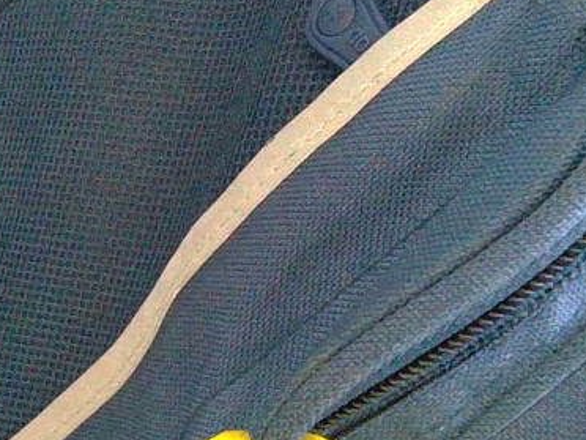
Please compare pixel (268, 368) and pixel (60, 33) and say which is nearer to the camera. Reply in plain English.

Looking at pixel (268, 368) and pixel (60, 33), the camera sits closer to pixel (268, 368).

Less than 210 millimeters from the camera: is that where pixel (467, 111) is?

Yes

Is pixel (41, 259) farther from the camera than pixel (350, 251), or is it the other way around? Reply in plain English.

For pixel (41, 259) versus pixel (350, 251), the deeper object is pixel (41, 259).

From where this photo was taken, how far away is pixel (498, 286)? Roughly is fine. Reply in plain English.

The depth of pixel (498, 286) is 87 millimeters.

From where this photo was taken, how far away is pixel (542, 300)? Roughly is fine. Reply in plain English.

Along the camera's viewing axis, pixel (542, 300) is 94 millimeters out.

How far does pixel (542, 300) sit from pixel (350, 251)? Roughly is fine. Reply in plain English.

Going straight from pixel (350, 251) to pixel (542, 300) covers 30 millimeters.

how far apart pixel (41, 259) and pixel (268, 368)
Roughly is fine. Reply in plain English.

The vector from pixel (41, 259) to pixel (268, 368) has a length of 75 millimeters.

